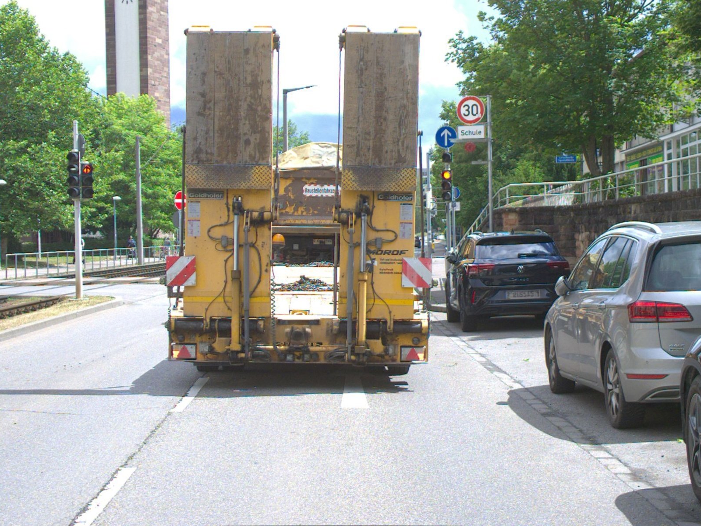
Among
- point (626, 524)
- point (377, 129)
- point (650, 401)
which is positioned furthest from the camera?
point (377, 129)

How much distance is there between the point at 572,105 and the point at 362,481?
26.1 m

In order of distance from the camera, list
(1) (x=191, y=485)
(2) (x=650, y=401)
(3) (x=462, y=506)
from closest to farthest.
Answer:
(3) (x=462, y=506) → (1) (x=191, y=485) → (2) (x=650, y=401)

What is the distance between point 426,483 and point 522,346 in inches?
448

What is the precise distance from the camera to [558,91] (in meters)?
33.2

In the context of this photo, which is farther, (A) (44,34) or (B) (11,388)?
(A) (44,34)

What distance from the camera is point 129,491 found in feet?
29.6

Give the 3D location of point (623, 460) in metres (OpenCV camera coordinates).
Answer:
(1.88, 1.35, 10.36)

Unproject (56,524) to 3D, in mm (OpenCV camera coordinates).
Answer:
(-1567, 1385, 7978)

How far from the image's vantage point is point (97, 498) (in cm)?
873

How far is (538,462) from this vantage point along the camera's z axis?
10247mm

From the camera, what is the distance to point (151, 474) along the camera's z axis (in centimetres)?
961

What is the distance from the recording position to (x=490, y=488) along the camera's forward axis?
9.27m

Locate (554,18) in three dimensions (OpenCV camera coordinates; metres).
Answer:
(4.52, -5.39, 33.36)

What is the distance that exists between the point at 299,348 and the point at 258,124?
2170 mm

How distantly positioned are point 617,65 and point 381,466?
23601mm

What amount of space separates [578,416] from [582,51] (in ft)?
66.2

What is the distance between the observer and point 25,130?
2965 inches

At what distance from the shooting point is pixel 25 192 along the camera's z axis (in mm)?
76566

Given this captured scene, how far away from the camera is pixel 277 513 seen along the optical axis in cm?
824

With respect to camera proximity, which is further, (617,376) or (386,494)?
(617,376)

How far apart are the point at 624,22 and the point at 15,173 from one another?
4698 cm

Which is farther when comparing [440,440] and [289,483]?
[440,440]
